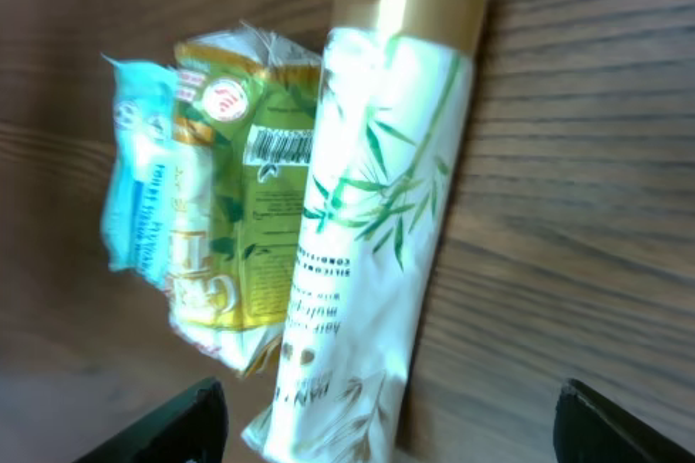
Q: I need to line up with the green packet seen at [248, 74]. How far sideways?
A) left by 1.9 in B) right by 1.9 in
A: A
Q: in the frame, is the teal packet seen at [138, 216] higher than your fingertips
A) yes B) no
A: A
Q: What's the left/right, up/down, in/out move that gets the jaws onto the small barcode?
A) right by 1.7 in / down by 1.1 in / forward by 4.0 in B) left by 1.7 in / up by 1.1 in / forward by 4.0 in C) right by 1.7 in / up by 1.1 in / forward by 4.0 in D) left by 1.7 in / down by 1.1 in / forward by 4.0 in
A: B
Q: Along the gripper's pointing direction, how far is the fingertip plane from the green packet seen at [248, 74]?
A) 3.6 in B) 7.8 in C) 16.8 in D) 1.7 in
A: A
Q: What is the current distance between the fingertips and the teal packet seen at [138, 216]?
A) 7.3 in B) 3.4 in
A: A
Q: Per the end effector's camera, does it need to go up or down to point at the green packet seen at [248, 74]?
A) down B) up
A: B
